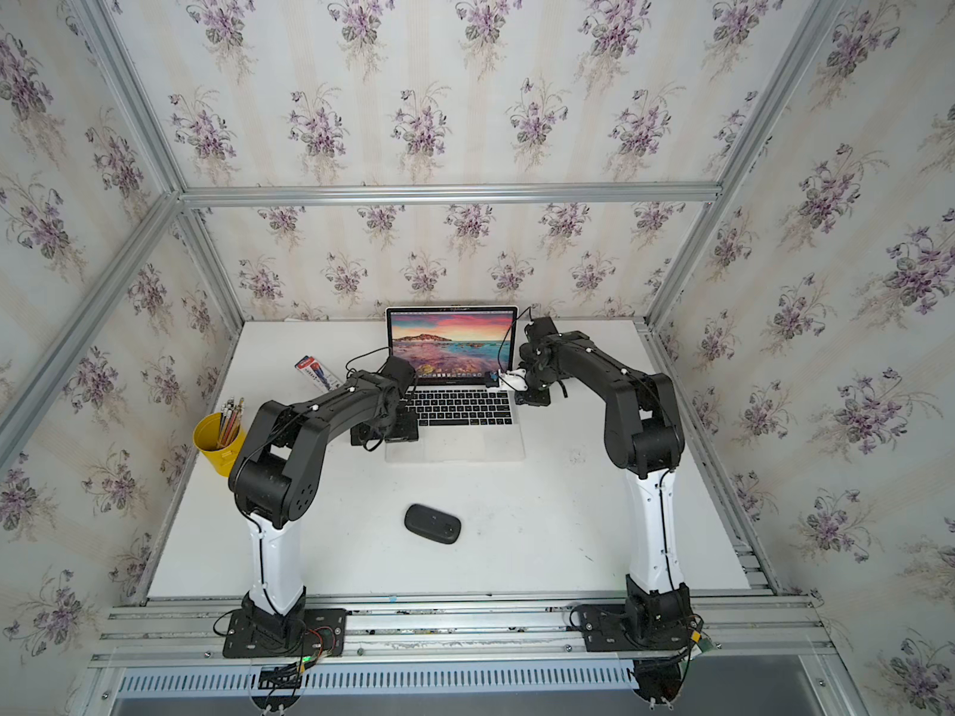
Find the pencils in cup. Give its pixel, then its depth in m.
(231, 417), 0.840 m
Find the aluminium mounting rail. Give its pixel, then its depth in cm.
(128, 636), 75.3 cm
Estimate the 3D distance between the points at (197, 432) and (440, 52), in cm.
86.9
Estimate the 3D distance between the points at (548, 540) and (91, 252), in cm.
97.2
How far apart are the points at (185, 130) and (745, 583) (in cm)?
138.2
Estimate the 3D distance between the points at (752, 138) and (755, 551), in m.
0.829
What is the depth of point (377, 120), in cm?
88.1
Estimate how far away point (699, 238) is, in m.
1.051
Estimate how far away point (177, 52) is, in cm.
77.5
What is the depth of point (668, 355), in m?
1.218
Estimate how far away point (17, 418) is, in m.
0.569
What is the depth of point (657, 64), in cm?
81.2
